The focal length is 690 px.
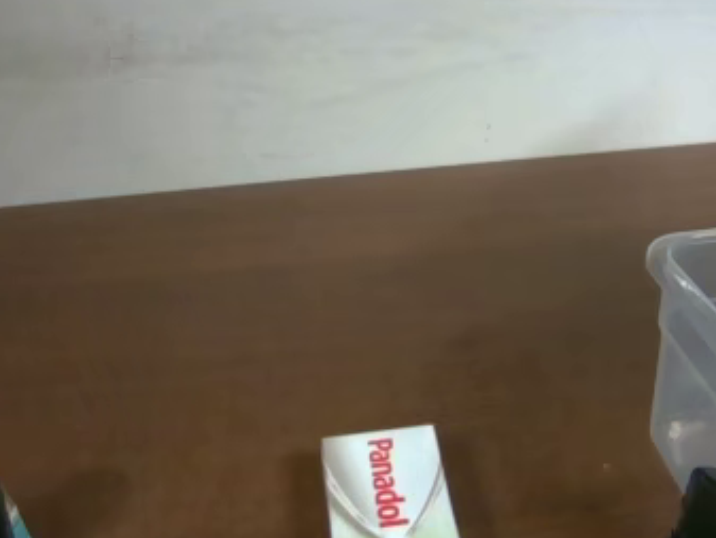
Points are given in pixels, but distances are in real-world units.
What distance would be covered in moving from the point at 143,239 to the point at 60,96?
0.499 feet

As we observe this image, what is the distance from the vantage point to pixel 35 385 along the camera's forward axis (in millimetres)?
395

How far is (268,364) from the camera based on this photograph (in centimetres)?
39.8

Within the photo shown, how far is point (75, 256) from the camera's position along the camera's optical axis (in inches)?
20.72

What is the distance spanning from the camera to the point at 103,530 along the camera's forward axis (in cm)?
30.4

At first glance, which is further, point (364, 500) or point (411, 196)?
point (411, 196)

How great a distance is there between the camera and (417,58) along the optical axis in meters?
0.579

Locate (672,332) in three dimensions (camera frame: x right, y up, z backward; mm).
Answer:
(125, -25, -275)

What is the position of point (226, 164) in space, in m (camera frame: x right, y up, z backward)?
(-0.118, 0.093, -0.617)

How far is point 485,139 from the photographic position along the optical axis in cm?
61.6

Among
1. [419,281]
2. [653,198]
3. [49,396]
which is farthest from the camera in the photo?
[653,198]

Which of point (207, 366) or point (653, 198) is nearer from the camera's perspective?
point (207, 366)

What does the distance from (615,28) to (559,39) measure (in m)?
0.047

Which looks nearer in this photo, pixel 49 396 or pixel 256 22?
pixel 49 396

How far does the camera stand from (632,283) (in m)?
0.441

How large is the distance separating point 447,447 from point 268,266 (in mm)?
211

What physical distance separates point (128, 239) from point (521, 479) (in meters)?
0.366

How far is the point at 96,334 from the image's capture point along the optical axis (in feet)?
1.423

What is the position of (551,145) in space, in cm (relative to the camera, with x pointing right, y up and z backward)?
(17.4, 11.1, -62.3)

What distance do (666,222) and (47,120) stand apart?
0.508m

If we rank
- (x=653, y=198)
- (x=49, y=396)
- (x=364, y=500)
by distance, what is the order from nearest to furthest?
(x=364, y=500) → (x=49, y=396) → (x=653, y=198)

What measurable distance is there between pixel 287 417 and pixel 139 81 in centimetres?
35.3

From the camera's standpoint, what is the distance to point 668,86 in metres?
0.600
